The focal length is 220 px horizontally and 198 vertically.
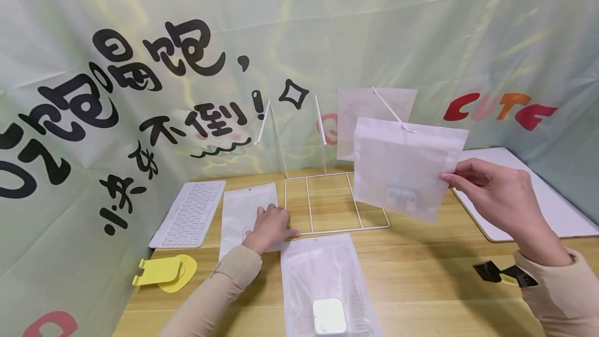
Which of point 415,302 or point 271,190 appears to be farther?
point 271,190

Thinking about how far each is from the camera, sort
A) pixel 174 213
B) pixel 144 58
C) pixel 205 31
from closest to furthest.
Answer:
1. pixel 205 31
2. pixel 144 58
3. pixel 174 213

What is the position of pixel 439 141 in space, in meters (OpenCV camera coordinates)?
(0.212, -0.045, 0.324)

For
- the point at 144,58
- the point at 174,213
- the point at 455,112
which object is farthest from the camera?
the point at 174,213

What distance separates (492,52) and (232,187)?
0.724 metres

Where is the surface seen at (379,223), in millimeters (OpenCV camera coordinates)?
(203, 148, 532)

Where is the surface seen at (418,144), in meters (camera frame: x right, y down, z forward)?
(0.194, -0.041, 0.346)

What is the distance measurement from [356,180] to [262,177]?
34.1 centimetres

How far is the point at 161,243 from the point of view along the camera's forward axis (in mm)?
576

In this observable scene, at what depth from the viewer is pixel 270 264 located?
0.488 metres

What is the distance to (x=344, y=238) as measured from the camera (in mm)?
511

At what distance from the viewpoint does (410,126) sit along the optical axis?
0.343 m

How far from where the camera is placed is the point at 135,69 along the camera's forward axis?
45.9cm

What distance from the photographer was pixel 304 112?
54.1 centimetres

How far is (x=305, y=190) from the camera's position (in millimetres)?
647

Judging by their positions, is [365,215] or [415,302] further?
[365,215]

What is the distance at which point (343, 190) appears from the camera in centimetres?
61.8

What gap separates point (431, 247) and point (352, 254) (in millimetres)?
168

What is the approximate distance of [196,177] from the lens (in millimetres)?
743

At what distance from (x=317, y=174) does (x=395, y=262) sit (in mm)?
329

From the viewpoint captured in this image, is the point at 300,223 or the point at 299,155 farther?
the point at 299,155

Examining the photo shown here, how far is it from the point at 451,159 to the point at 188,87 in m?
0.525

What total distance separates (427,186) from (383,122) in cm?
14.6
